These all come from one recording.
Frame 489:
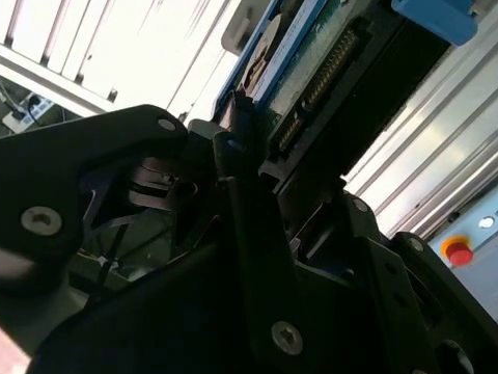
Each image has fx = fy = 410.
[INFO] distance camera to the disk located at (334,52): 10.8 cm
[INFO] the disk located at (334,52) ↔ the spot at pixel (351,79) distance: 0.9 cm
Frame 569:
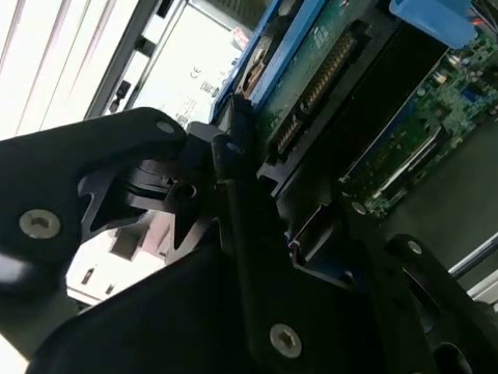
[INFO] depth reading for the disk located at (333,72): 11.2 cm
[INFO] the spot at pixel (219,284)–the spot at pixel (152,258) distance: 56.1 cm
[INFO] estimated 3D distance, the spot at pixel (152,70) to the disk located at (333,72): 20.2 cm
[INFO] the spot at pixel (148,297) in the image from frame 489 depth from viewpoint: 6.9 cm
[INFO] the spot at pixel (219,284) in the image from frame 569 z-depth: 7.8 cm
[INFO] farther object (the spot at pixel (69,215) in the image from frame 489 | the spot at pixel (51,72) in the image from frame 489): the spot at pixel (51,72) in the image from frame 489
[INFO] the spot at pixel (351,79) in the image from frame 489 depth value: 10.6 cm
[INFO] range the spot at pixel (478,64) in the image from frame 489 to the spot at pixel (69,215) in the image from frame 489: 47.0 cm
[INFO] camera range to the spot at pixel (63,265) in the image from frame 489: 6.8 cm
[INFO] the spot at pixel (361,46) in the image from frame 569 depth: 10.7 cm
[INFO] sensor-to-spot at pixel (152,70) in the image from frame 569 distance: 28.4 cm
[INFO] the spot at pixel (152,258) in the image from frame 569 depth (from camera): 61.5 cm
